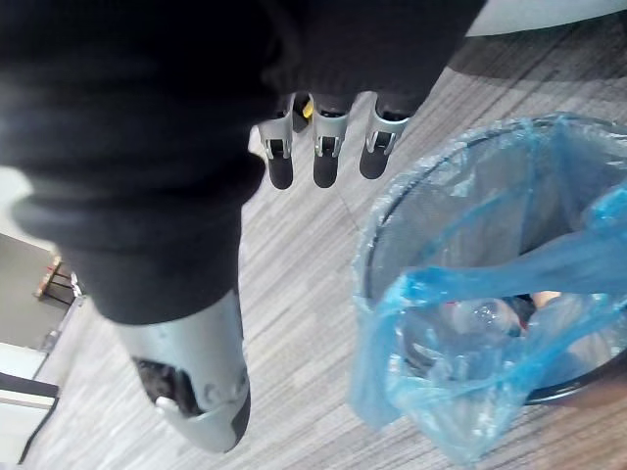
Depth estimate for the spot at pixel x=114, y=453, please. about 121.7 cm
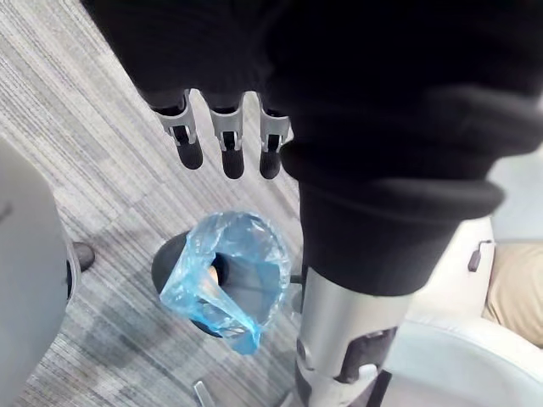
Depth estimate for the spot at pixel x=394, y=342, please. about 64.0 cm
